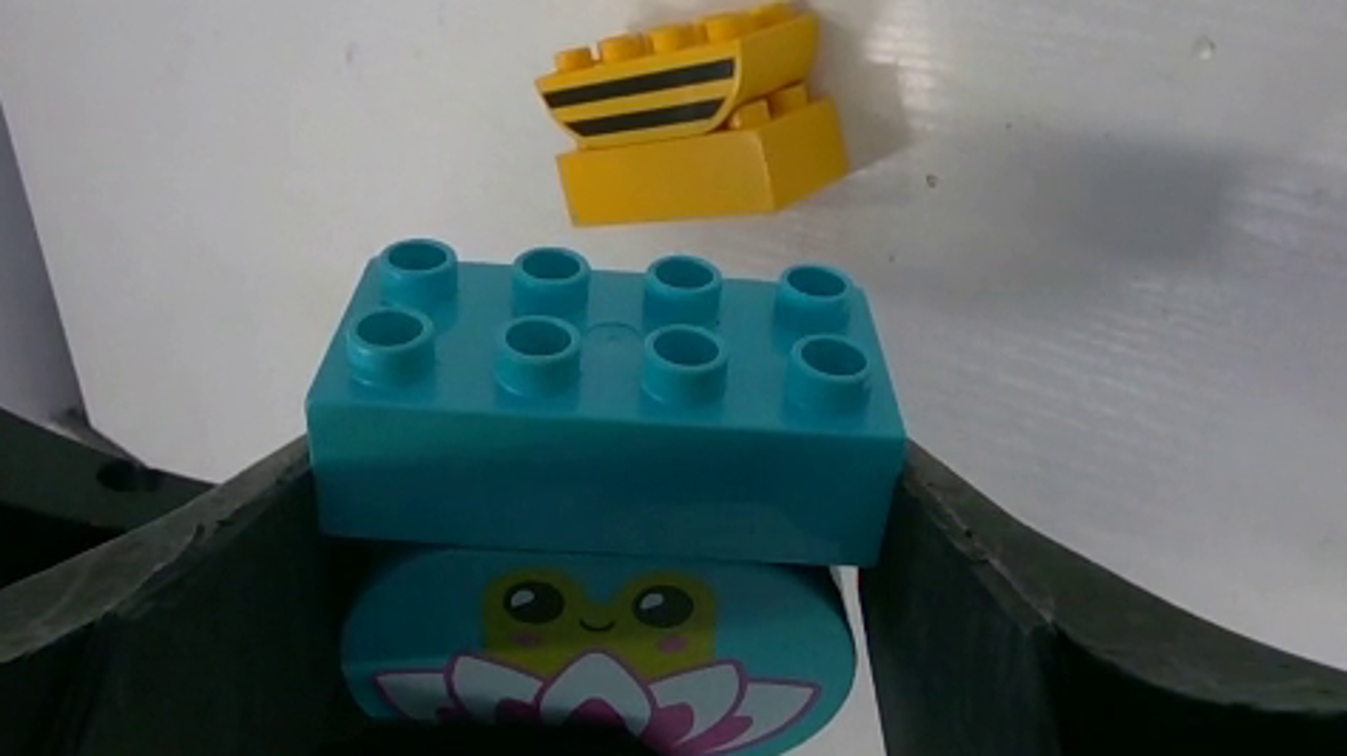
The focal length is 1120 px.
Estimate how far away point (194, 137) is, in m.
0.451
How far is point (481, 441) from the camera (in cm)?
12.0
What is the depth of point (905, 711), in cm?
11.4
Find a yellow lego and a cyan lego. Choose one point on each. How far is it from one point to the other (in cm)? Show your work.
Yellow lego: pixel (697, 120), depth ≈ 24.7 cm
Cyan lego: pixel (541, 399), depth ≈ 12.1 cm
Offset in the image plane ≈ 5.6 cm
Depth offset = 24.7 - 12.1 = 12.6 cm
Total distance = √(offset in the image plane² + depth offset²) = √(5.6² + 12.6²) = 13.8 cm
